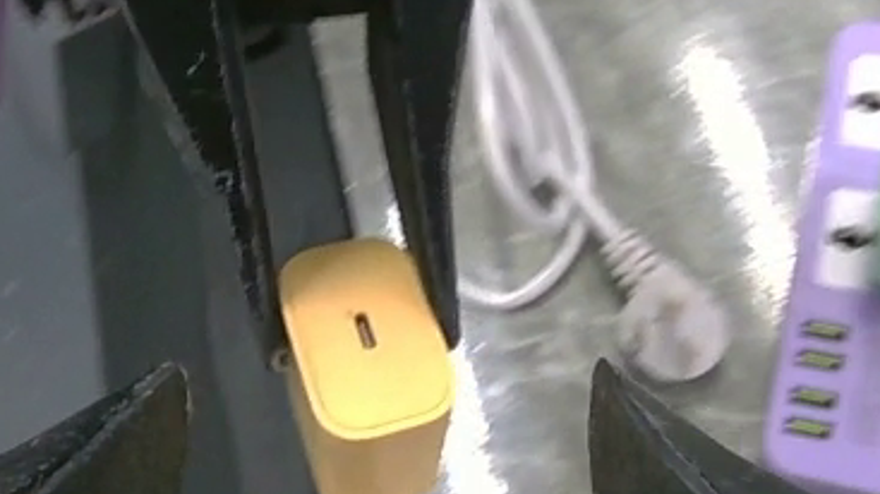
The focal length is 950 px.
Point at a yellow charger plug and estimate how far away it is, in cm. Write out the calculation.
Position in the image: (375, 389)
Edges: (290, 390), (448, 363)
Apparent span = √((448 - 290)² + (390 - 363)²) = 160 px
Real span ≈ 3.0 cm
Distance = focal length · real span / apparent span = 950 · 3.0 / 160 = 17.8 cm
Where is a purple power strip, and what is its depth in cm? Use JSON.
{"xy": [869, 353], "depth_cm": 28.8}
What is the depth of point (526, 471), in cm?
33.9
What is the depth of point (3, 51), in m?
0.48
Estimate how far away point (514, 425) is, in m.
0.34
